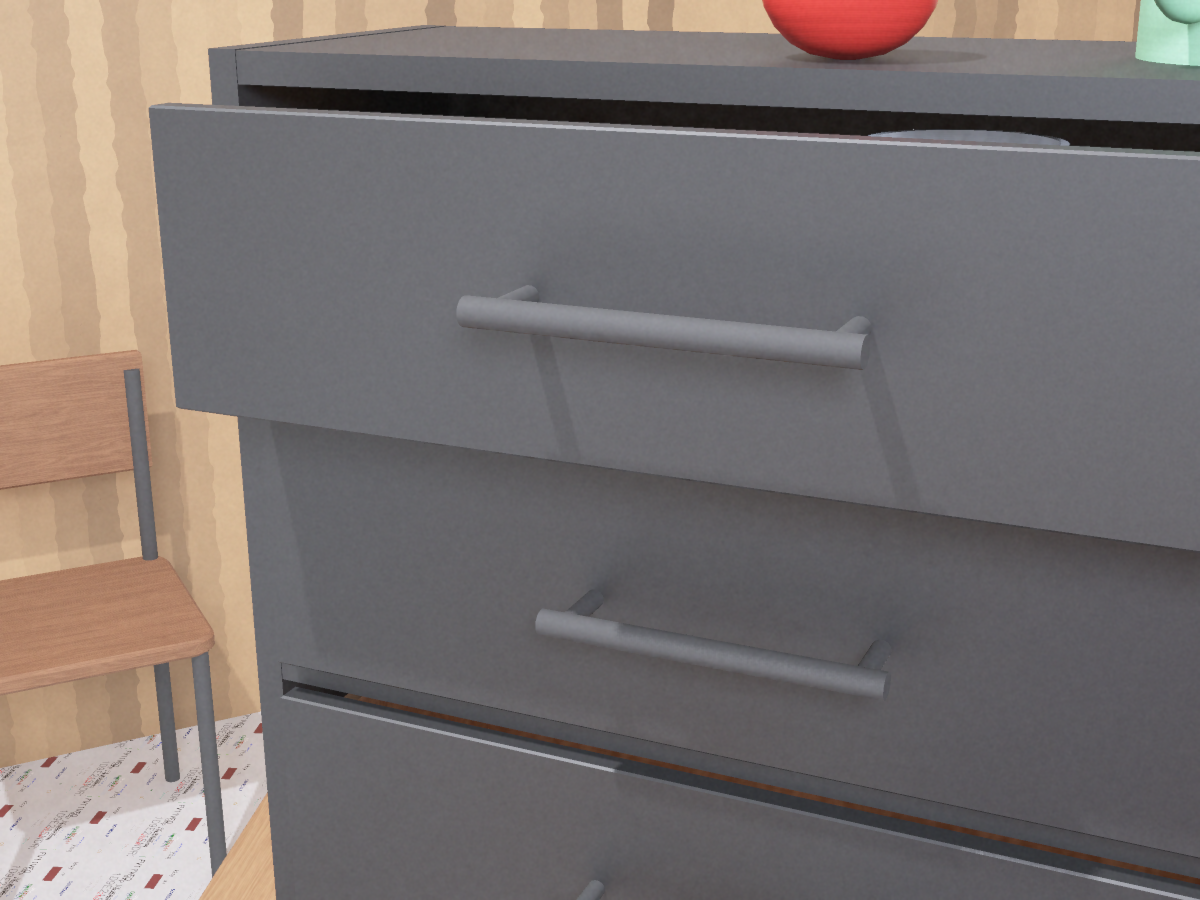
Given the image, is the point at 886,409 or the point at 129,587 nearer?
the point at 886,409

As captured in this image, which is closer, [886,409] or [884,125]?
[886,409]

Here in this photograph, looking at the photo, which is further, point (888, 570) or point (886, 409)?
point (888, 570)

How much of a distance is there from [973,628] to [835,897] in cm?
13.8

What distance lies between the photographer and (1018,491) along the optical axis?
0.512 metres

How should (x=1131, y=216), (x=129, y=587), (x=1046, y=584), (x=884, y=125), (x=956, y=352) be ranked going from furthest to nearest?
1. (x=129, y=587)
2. (x=884, y=125)
3. (x=1046, y=584)
4. (x=956, y=352)
5. (x=1131, y=216)

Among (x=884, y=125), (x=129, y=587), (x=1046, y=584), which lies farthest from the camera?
(x=129, y=587)

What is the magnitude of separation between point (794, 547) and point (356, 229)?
20.6cm

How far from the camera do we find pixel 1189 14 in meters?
0.552

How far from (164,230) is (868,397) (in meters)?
0.288

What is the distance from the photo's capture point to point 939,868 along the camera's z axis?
62.6cm

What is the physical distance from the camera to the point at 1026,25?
371.6 centimetres

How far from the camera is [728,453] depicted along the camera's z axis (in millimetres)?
551

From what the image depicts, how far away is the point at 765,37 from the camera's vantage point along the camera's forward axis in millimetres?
727

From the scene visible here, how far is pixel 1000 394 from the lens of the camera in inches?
19.89

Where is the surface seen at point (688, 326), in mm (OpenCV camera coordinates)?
(28, -39, 506)

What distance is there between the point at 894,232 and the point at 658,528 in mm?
179

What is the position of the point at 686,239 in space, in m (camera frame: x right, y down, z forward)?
(0.029, -0.071, 0.534)

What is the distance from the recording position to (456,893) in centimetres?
73.5

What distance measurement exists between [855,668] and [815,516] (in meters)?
0.061

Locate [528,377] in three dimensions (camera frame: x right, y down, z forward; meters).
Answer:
(-0.026, -0.026, 0.575)

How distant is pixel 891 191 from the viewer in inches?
19.72

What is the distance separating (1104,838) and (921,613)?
113 mm
